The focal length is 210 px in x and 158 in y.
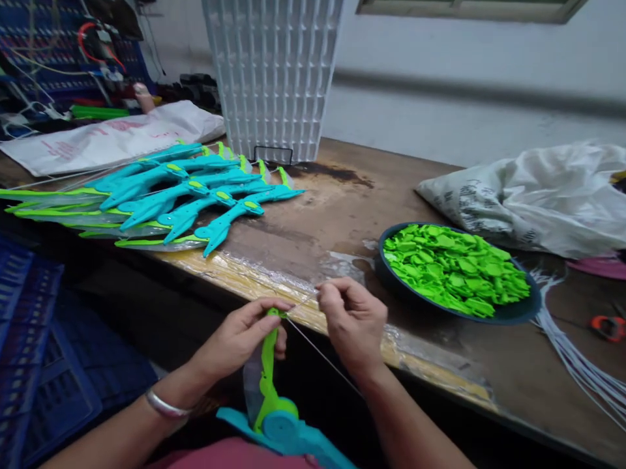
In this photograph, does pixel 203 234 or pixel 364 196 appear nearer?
pixel 203 234

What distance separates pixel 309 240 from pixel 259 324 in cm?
33.3

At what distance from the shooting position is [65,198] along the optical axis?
334mm

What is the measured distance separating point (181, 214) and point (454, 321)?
664 millimetres

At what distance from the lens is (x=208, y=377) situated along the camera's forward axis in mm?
205

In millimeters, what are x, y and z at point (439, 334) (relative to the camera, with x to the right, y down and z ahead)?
(236, 254, 448)

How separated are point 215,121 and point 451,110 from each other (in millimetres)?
1716

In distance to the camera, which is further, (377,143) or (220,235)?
(377,143)

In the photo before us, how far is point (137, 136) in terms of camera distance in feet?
2.327

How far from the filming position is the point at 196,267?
41.5 cm

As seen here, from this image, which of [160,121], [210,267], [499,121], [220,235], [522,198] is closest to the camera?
[210,267]

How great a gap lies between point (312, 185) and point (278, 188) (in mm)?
163

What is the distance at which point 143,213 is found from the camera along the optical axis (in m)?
0.380

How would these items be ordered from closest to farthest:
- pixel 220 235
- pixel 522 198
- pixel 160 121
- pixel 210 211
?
pixel 220 235 < pixel 210 211 < pixel 522 198 < pixel 160 121

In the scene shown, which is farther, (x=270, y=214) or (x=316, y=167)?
(x=316, y=167)

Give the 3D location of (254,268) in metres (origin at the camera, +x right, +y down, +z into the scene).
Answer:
(-0.131, 0.100, 0.447)

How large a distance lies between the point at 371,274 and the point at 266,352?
0.329 meters

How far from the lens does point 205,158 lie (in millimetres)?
568

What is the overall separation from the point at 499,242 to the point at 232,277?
0.731m

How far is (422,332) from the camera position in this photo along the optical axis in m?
0.442

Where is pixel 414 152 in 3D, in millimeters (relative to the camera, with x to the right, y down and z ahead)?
(912, -1013, 2126)

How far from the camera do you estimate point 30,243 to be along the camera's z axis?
826 mm

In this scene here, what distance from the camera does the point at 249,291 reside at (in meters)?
0.401
